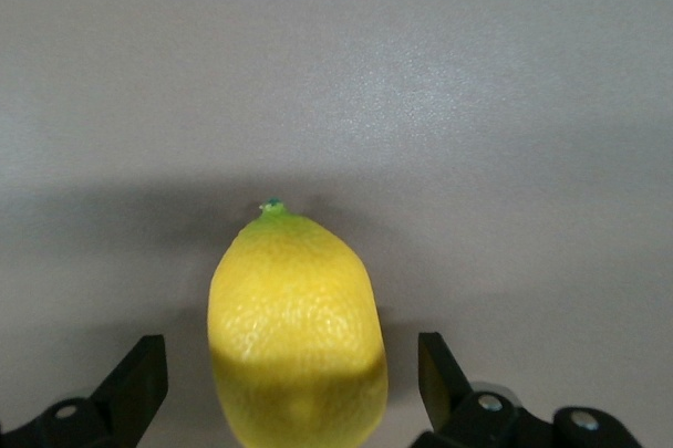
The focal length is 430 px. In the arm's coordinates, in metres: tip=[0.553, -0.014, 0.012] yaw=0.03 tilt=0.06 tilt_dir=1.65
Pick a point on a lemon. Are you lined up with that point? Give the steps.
Lemon: at (294, 337)
Where the gripper would land: (293, 340)
Gap right in the image ≈ 0.002 m
Gap up in the image ≈ 0.016 m
Image right, in the arm's axes = (cos(yaw), sin(yaw)) = (cos(0.03), sin(0.03)) = (1.000, 0.030)
Image up, in the arm's axes = (-sin(yaw), cos(yaw)) = (-0.030, 1.000)
Move = gap right × image right + gap up × image up = 0.002 × (1.000, 0.030) + 0.016 × (-0.030, 1.000) = (0.002, 0.016) m
Target = tip + move = (0.553, -0.014) + (0.002, 0.016) = (0.555, 0.002) m
Length of the move = √(0.002² + 0.016²) = 0.016 m
Lined up (within 0.02 m)? 0.016 < 0.02, so yes
